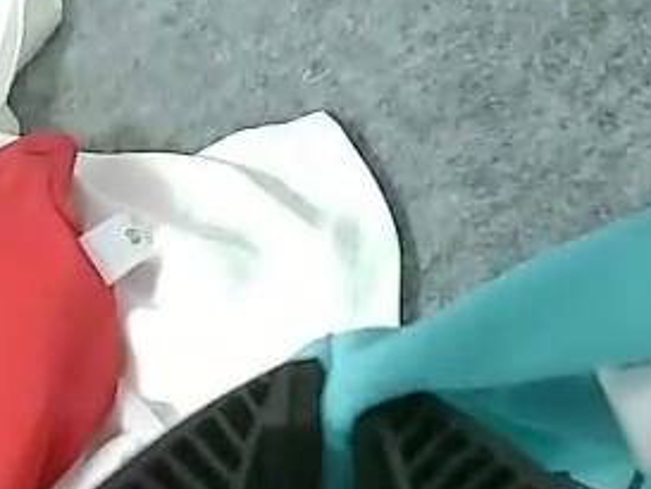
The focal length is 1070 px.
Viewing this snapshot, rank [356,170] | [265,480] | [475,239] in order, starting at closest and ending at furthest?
[265,480] < [475,239] < [356,170]

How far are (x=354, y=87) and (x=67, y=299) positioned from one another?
99 mm

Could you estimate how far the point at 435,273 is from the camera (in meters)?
0.266

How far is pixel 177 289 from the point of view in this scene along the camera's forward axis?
0.288m

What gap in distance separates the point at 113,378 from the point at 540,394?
174mm

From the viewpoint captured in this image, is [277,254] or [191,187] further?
[191,187]

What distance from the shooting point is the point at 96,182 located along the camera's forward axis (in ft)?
1.054

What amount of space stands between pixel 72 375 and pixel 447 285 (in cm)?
9.6

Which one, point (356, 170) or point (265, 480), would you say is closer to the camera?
point (265, 480)

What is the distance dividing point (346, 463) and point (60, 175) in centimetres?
19.8

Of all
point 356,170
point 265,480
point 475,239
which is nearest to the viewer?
point 265,480

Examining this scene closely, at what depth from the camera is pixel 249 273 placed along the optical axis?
0.283 m

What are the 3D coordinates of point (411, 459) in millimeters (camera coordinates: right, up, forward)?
(9, -23, 114)

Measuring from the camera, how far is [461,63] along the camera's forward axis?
28.8 cm

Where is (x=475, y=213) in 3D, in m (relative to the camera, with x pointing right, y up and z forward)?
(0.037, 0.008, 0.266)

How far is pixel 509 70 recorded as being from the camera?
0.278 meters

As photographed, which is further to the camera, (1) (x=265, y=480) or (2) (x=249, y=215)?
(2) (x=249, y=215)

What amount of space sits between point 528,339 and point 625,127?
13.9 centimetres

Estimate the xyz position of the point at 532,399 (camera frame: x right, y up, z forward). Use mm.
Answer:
(26, -19, 133)

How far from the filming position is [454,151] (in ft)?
0.910

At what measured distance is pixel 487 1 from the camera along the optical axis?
0.291m

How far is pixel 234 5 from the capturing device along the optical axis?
355mm
